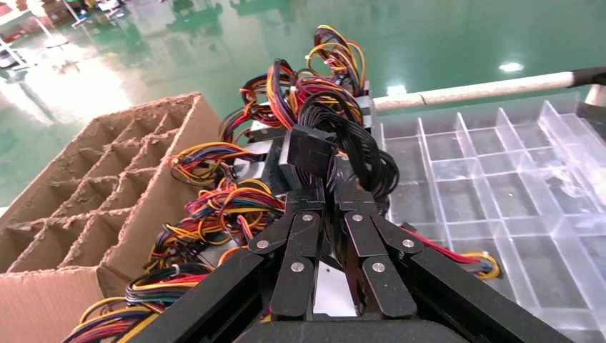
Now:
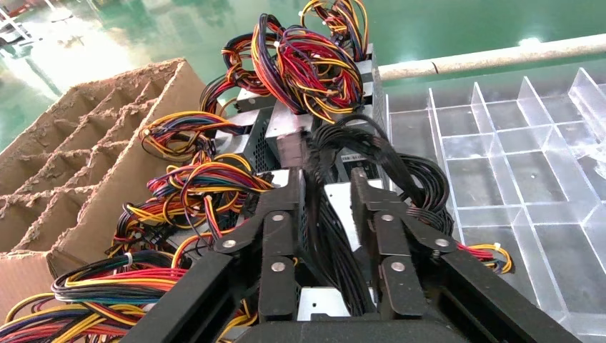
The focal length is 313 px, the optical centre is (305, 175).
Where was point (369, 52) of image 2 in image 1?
[366, 88]
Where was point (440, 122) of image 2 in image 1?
[429, 147]
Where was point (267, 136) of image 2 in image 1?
[280, 162]
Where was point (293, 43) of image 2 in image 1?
[306, 87]
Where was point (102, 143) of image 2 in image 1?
[129, 170]
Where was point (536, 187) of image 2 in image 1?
[513, 204]
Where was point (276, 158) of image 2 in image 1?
[287, 182]
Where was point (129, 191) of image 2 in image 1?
[160, 213]
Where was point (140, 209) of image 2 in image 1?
[178, 227]
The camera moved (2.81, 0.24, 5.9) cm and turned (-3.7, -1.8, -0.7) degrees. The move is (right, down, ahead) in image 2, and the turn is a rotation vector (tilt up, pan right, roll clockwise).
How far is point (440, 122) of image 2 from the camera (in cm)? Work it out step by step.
In image 1: (429, 147)
Lens distortion: small
With the camera's turn undone = (429, 147) rotated by (3.7, 1.8, 0.7) degrees = (442, 128)
Shift in y = 128 - 122 = 6 px, too small to triangulate
Estimated depth ~ 55.3 cm
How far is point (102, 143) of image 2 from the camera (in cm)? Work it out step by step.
In image 1: (129, 170)
Lens distortion: small
With the camera's turn undone = (129, 170) rotated by (3.7, 1.8, 0.7) degrees = (141, 148)
Shift in x = 141 - 102 = 39 px
Pixels from centre = 141 - 305 = -164 px
Depth = (focal length * move right - pixels from centre * move ahead) / shift = (313 * 2.81 - (-164) * 5.9) / 39 = (879.53 - (-967.6)) / 39 = 1847.13 / 39 = 47.4 cm
